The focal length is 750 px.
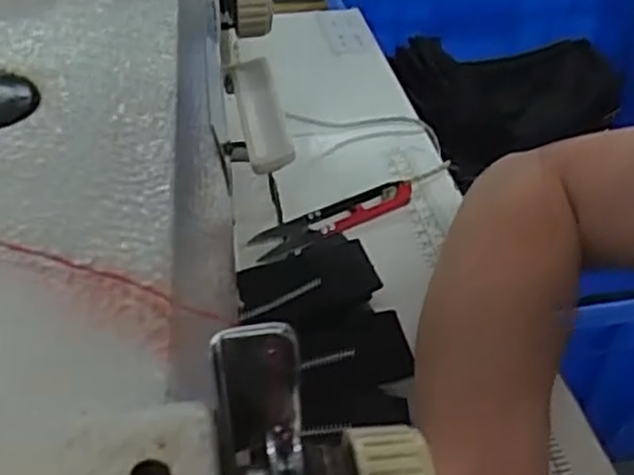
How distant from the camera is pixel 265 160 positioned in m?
0.38

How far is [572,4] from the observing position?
91.7 cm

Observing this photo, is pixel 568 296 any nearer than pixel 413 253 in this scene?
Yes

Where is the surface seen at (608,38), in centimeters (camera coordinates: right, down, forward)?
(35.8, -24.4, 91.9)

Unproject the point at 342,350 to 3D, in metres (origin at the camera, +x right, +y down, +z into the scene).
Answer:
(0.012, 0.053, 0.356)

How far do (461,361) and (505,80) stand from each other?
66.9 centimetres

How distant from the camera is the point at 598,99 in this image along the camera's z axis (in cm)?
88.4

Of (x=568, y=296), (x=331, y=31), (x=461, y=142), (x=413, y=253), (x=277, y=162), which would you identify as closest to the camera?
(x=568, y=296)

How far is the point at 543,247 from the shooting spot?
1.184 ft

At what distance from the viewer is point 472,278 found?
0.36m

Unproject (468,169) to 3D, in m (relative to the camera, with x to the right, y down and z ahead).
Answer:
(0.168, -0.075, 0.833)

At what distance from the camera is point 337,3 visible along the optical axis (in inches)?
32.75

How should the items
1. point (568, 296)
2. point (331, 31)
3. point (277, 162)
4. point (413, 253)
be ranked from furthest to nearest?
1. point (331, 31)
2. point (413, 253)
3. point (277, 162)
4. point (568, 296)

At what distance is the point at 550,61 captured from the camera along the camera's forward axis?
0.93 meters

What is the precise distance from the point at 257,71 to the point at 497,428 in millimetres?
276

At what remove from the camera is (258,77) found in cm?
46.2

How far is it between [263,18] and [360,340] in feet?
0.55

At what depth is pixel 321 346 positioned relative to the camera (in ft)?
1.17

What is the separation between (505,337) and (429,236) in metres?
0.12

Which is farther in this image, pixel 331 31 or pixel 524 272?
pixel 331 31

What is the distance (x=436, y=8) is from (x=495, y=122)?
154 millimetres

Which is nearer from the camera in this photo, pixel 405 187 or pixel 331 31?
pixel 405 187

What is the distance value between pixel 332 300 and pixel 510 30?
662mm
